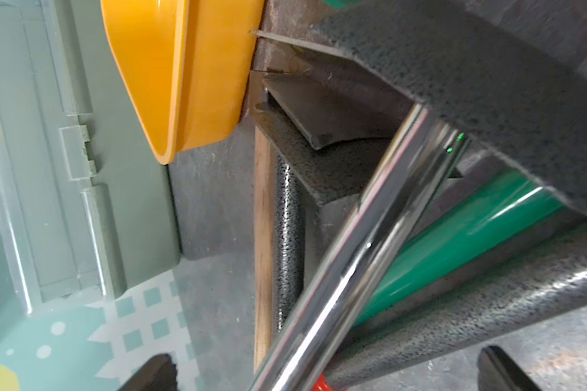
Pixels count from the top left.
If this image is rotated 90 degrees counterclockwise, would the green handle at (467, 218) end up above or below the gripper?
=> above
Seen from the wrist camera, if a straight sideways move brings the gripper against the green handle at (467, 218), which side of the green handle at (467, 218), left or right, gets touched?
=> left
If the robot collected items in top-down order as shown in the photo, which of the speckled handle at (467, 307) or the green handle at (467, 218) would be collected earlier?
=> the green handle
